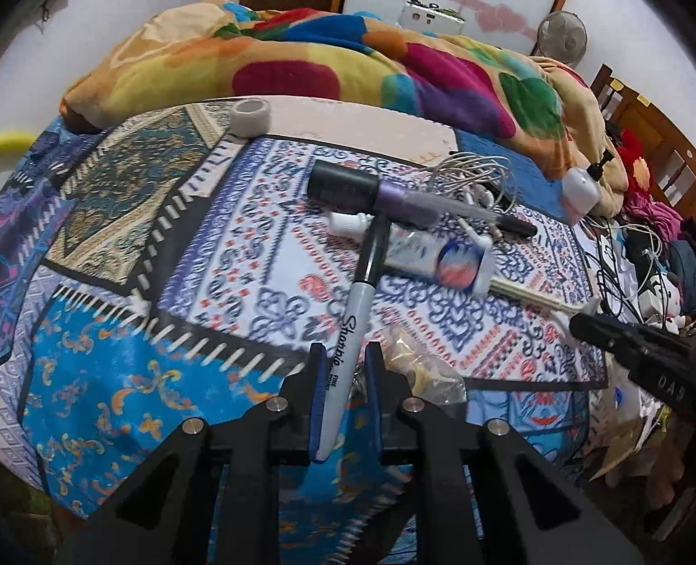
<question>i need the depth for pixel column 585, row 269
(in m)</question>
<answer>0.195 metres</answer>
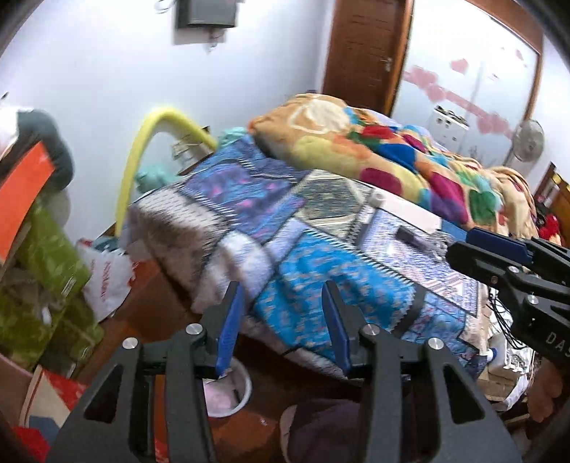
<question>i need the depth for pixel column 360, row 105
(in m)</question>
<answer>2.424 metres</answer>
